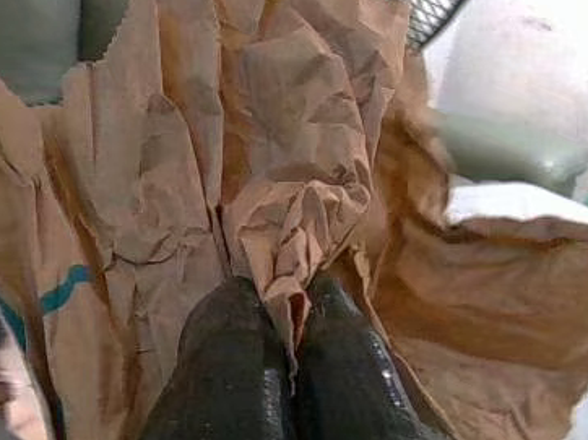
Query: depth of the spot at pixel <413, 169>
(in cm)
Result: 13.1 cm
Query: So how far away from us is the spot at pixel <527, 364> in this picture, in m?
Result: 0.124 m
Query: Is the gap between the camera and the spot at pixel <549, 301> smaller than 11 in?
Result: Yes
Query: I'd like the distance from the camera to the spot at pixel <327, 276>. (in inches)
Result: 4.1 in
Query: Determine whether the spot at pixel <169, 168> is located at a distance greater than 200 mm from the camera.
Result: No
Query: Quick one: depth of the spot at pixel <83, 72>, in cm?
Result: 12.3 cm
